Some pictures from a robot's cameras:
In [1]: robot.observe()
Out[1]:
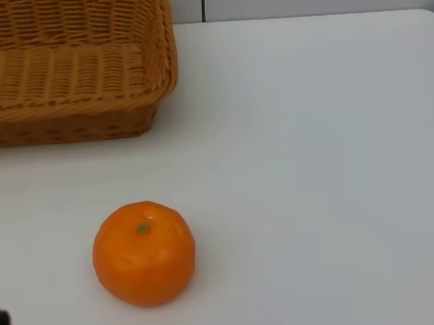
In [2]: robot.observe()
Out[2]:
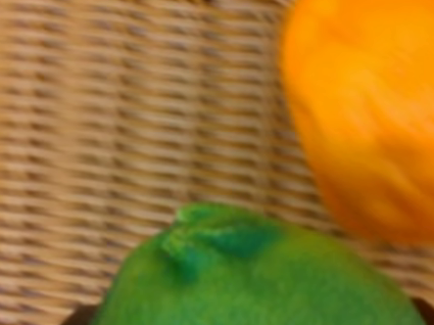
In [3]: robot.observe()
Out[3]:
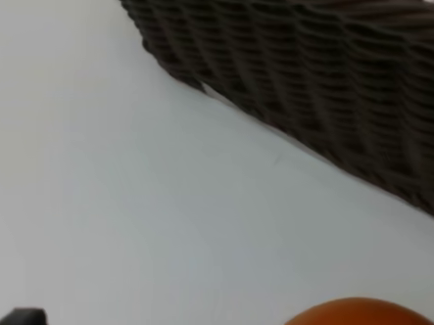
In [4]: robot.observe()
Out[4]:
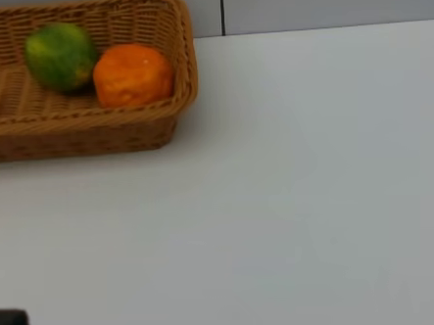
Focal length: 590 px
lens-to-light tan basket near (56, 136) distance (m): 0.508
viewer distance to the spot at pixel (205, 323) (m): 0.416
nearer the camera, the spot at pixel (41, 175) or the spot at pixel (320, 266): spot at pixel (320, 266)
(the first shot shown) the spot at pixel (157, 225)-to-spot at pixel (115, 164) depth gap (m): 0.114
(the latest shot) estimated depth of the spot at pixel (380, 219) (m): 0.469
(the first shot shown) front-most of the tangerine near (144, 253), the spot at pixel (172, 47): tangerine near (144, 253)
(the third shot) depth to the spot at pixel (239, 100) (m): 0.271
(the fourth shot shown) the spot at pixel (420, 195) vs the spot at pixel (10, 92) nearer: spot at pixel (420, 195)
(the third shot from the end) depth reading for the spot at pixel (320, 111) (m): 0.152
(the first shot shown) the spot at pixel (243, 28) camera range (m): 0.648
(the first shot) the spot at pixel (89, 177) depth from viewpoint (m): 0.506
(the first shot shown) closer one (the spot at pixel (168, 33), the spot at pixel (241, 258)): spot at pixel (241, 258)
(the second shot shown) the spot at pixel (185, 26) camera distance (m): 0.213
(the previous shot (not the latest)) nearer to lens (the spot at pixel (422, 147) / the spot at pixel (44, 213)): spot at pixel (422, 147)
